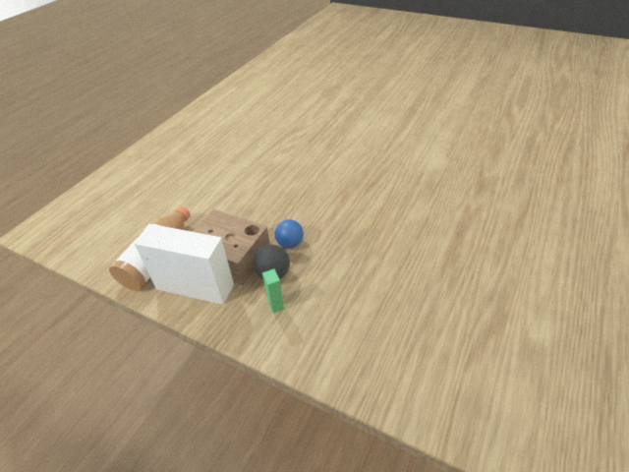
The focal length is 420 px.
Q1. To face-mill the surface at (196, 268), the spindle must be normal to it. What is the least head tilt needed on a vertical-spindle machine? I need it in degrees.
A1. 90

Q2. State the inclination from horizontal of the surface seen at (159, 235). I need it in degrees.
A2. 0

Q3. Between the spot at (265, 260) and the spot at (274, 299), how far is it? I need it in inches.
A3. 2.8

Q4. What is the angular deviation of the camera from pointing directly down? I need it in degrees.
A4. 45

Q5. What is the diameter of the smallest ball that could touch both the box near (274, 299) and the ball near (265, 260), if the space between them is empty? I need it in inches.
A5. 0.9

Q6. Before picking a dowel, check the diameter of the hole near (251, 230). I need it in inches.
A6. 1.1

